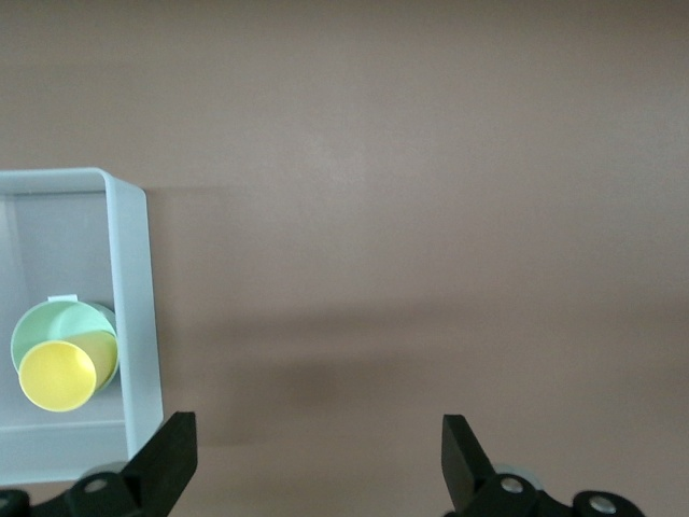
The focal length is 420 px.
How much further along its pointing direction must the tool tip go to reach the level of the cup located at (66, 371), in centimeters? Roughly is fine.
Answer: I'd say 27 cm.
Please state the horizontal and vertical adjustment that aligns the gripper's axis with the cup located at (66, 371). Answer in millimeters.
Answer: Go 291 mm left and 77 mm down.
